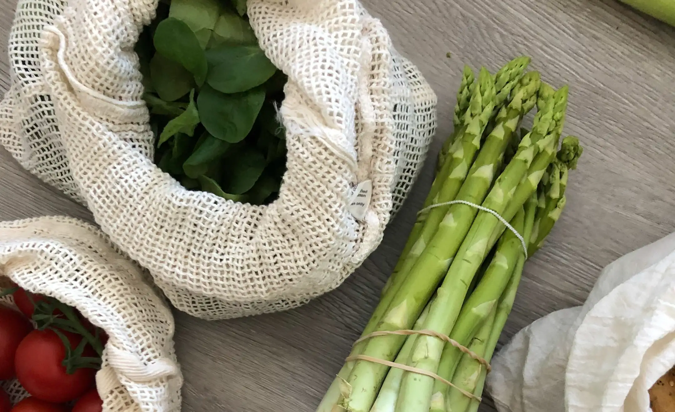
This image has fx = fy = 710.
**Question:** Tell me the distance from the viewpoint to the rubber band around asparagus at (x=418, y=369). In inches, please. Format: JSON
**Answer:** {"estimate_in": 14.5}

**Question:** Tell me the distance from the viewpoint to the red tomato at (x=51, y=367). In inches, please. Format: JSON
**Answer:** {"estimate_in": 15.6}

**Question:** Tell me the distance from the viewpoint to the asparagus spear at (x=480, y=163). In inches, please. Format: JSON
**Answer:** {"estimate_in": 15.9}

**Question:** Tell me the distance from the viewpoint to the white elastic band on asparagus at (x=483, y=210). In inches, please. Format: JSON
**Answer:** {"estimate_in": 15.6}

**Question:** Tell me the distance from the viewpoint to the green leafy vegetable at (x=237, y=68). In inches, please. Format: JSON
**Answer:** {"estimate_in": 15.1}

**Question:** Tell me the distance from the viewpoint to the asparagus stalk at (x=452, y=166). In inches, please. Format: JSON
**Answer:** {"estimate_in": 16.1}

